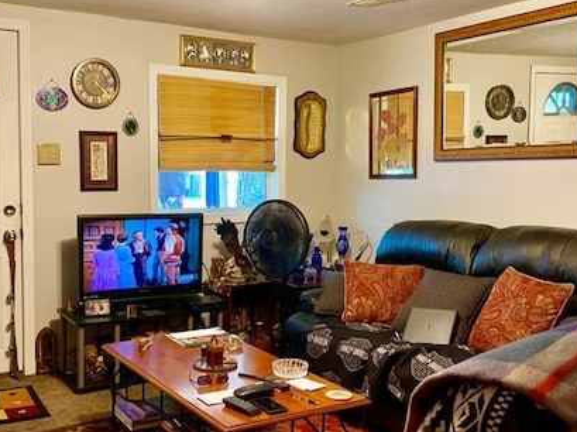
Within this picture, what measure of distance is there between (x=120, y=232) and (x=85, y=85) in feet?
3.40

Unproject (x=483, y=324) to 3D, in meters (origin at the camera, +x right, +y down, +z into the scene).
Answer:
(0.97, 0.54, 3.32)

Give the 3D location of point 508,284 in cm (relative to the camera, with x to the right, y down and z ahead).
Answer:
(112, 35, 337)

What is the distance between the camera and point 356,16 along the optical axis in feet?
14.5

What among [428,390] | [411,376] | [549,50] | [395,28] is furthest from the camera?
[395,28]

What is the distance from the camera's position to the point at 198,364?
2898mm

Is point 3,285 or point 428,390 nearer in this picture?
point 428,390

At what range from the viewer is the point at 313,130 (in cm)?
549

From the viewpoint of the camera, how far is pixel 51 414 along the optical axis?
11.8 feet

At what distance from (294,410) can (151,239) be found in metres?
2.18

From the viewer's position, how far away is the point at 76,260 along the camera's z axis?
4.47 m

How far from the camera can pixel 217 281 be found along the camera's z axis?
184 inches

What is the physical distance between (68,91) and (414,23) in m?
2.38

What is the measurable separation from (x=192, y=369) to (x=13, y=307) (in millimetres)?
1909

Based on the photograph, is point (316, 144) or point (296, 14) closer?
point (296, 14)

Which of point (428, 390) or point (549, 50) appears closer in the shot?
point (428, 390)

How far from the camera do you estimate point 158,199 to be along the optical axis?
4.83 meters

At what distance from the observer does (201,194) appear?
5.10m

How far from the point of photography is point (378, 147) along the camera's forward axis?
5.12 metres

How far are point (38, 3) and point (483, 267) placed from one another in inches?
124

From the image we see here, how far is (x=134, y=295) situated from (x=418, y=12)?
8.47 ft

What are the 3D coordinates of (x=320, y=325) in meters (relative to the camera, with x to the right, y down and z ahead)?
(0.18, 0.62, 3.75)

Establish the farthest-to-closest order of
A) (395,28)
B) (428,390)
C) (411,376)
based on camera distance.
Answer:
(395,28), (411,376), (428,390)
